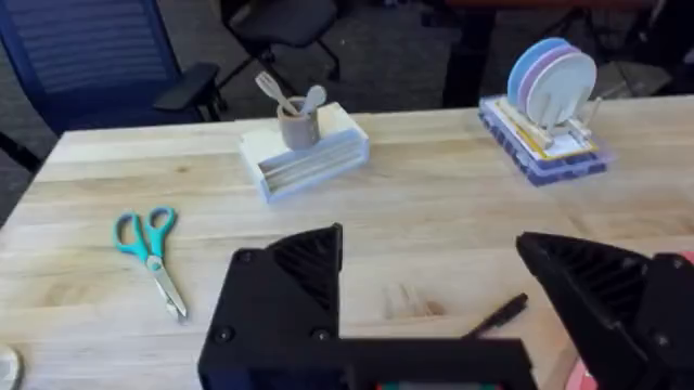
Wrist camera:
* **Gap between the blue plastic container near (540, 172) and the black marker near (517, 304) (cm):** 19 centimetres
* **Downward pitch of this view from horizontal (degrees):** 49°
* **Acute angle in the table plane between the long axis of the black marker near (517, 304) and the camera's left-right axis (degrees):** 33°
